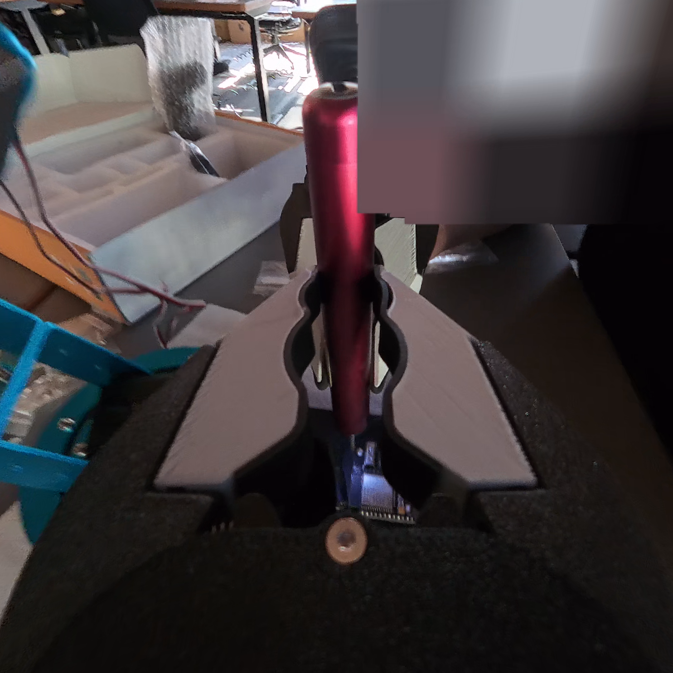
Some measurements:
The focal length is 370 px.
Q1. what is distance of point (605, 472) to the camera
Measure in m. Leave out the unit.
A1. 0.065

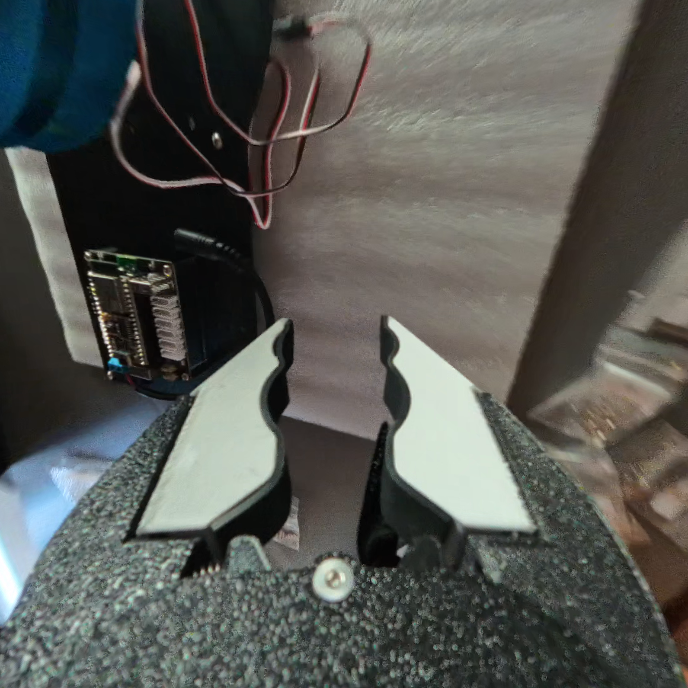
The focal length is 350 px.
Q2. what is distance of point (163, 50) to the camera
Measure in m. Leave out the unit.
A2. 0.147

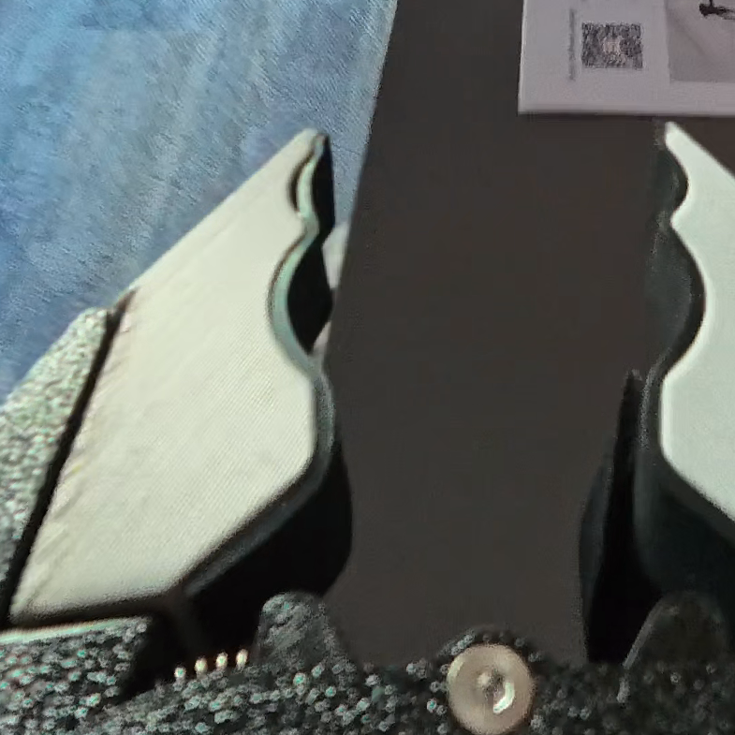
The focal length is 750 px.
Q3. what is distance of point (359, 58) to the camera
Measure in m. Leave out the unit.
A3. 1.131

